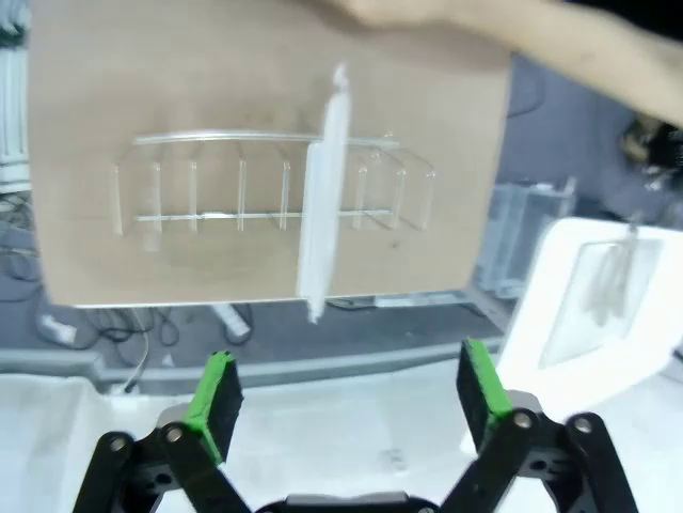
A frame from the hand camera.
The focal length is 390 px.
Prompt: Distance, the surface at (49, 491) to the surface at (404, 162)?
Response: 1.467 m

Prompt: Distance, the surface at (597, 228) to the surface at (634, 356)?
Response: 0.673 m

Prompt: Distance, the surface at (197, 58) to the surface at (331, 63)?
Response: 0.143 m

